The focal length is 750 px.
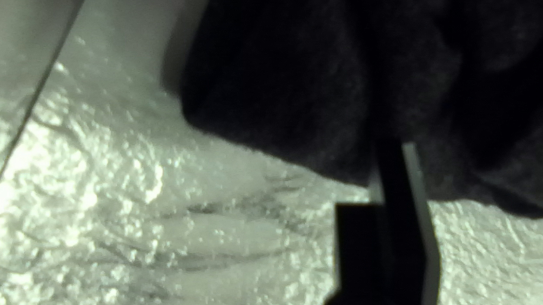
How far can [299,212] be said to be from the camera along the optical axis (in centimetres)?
19.2

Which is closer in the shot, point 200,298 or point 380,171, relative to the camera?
point 380,171

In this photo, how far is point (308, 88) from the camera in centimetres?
14.7

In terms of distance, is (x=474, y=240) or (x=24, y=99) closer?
(x=24, y=99)

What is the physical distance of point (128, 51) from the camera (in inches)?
5.87

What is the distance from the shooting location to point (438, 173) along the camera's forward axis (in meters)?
0.156

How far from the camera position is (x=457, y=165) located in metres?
0.154

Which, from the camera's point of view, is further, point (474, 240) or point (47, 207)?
point (474, 240)

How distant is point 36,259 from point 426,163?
8.0 centimetres

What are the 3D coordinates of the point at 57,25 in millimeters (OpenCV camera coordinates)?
(-38, -22, 139)

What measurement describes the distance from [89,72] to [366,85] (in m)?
0.052

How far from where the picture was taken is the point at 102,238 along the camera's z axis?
161mm

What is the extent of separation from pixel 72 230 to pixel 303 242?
6.3cm

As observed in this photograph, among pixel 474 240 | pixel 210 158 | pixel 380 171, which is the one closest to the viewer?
pixel 380 171

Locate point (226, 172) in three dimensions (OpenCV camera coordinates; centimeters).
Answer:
(-1.0, 0.5, 17.4)

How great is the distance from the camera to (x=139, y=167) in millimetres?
160

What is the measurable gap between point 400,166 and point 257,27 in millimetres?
40

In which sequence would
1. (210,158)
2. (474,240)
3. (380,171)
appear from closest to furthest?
1. (380,171)
2. (210,158)
3. (474,240)

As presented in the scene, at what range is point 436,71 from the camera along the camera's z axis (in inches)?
5.60

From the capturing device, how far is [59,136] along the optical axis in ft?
0.483

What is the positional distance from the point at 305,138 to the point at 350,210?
0.020 m

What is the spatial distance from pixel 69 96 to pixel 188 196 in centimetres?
3.7

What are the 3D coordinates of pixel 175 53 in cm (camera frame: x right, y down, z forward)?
(-1.9, -2.0, 15.5)
